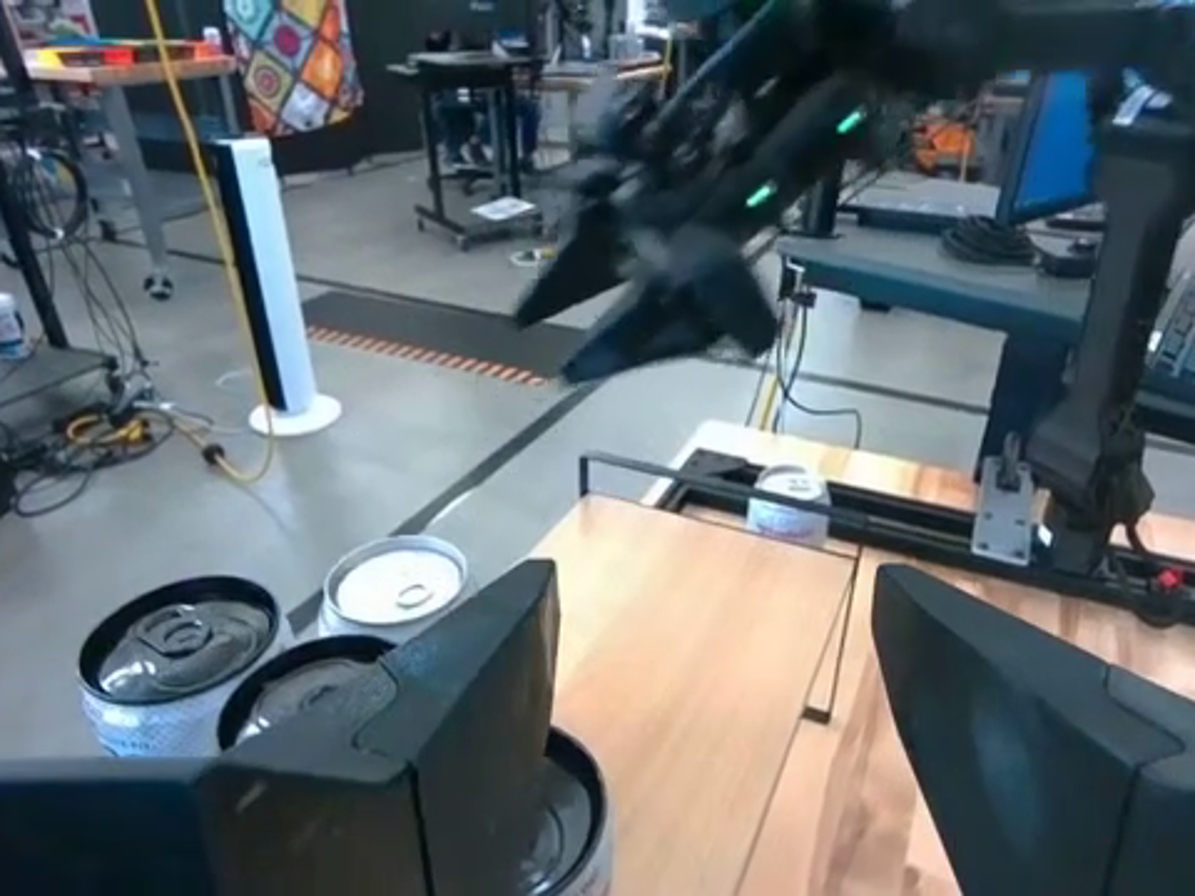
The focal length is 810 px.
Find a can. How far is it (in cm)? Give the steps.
Location: (175, 648)
Edges: (80, 667), (255, 667)
Apparent size = 255 - 80 = 175 px
Physical size ≈ 4.9 cm
Depth = focal length * physical size / apparent size = 810 * 4.9 / 175 = 22.7 cm
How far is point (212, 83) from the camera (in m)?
4.127
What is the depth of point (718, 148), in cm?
38.4
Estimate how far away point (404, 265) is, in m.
4.256
